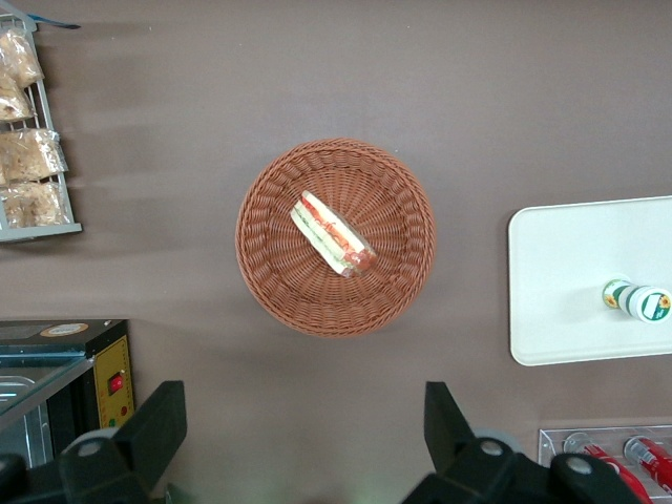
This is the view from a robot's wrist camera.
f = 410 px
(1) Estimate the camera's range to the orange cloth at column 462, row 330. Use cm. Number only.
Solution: No orange cloth in this image.
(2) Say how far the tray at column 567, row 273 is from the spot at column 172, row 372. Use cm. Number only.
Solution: 65.1
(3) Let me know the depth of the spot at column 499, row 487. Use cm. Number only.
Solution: 8.7
